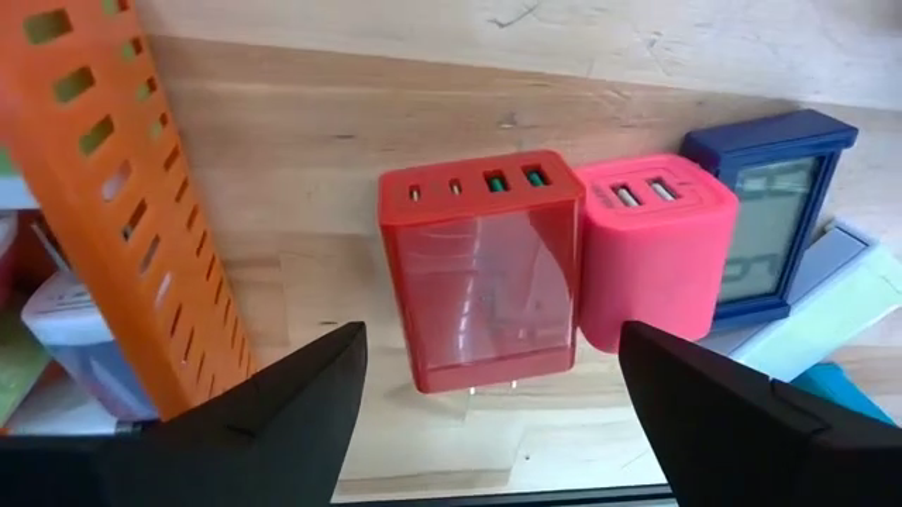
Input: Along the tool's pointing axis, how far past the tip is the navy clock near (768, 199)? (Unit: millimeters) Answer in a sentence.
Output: Ignoring sideways offset, the navy clock near (768, 199) is ahead of the fingertips along the gripper's axis by 18 millimeters.
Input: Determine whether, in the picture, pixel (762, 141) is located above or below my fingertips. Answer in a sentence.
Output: Pixel (762, 141) appears above the fingertips in the picture.
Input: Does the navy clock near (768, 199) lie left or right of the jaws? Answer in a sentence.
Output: The navy clock near (768, 199) is positioned to the gripper's right.
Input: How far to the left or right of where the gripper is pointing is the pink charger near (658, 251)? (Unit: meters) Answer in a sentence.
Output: The arm's lateral step to align the jaws with the pink charger near (658, 251) is 0.034 meters to the right.
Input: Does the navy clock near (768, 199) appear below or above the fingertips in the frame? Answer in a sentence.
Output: In the frame, the navy clock near (768, 199) is above the fingertips.
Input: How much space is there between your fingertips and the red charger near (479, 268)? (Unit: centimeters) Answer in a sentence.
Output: Measured from the fingertips, the red charger near (479, 268) is 1.9 centimeters away.
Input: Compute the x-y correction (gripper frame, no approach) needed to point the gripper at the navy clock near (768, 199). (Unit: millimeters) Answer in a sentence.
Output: Aligning the claw with the navy clock near (768, 199) in the tool frame takes 70 millimeters to the right and 30 millimeters up.
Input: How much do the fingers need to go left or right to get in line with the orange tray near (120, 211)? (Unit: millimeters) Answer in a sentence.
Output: The sideways correction needed to align the end effector with the orange tray near (120, 211) is 62 millimeters to the left.
